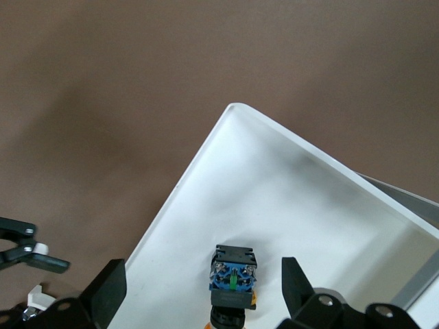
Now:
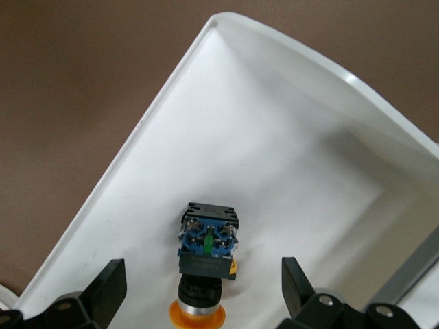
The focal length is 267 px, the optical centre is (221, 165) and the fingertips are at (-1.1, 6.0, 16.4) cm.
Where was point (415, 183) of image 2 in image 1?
[407, 223]
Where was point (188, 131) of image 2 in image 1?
[214, 190]
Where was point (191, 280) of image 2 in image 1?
[221, 310]
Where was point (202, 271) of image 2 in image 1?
[228, 303]
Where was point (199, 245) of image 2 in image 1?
[226, 284]
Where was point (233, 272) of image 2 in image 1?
[254, 303]
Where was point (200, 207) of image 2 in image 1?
[226, 250]
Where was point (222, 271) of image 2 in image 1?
[245, 303]
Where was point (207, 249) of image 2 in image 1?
[232, 286]
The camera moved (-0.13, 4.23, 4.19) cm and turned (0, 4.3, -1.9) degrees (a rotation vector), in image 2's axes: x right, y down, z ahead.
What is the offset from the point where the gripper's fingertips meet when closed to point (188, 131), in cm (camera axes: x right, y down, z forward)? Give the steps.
Same point in image 1: (214, 190)
Lens distortion: small
Without the rotation = (214, 190) rotated by (0, -4.3, 1.9) degrees = (193, 190)
Disparity in y = 190 - 131 = 59 px
Pixels from centre = 190 - 165 = 25 px
Depth = (focal length * move down - pixels from centre * move ahead) / disparity = (267 * 4.23 - 25 * 4.19) / 59 = (1129.41 - 104.75) / 59 = 1024.66 / 59 = 17.4 cm
Right of the camera = (x - centre x) * depth / focal length = (188 - 221) * 17.4 / 267 = -2.2 cm
Down from the camera = (y - centre y) * depth / focal length = (131 - 165) * 17.4 / 267 = -2.2 cm
From the fingertips = (right, down, depth) - fingertips = (-2.2, -2.2, 17.4) - (-1.1, 6.0, 16.4) = (-1.1, -8.2, 1.0) cm
If I closed now, would that point be between the fingertips? no
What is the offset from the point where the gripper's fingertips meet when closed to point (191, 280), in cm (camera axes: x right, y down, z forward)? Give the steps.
Same point in image 1: (221, 310)
Lens distortion: small
Without the rotation = (221, 310) rotated by (0, -4.3, 1.9) degrees = (196, 310)
Disparity in y = 310 - 280 = 30 px
Pixels from centre = 310 - 165 = 145 px
Depth = (focal length * move down - pixels from centre * move ahead) / disparity = (267 * 4.23 - 145 * 4.19) / 30 = (1129.41 - 607.55) / 30 = 521.86 / 30 = 17.4 cm
Right of the camera = (x - centre x) * depth / focal length = (191 - 221) * 17.4 / 267 = -2.0 cm
Down from the camera = (y - centre y) * depth / focal length = (280 - 165) * 17.4 / 267 = 7.5 cm
From the fingertips = (right, down, depth) - fingertips = (-2.0, 7.5, 17.4) - (-1.1, 6.0, 16.4) = (-0.9, 1.5, 1.0) cm
If I closed now, would that point be between the fingertips? maybe
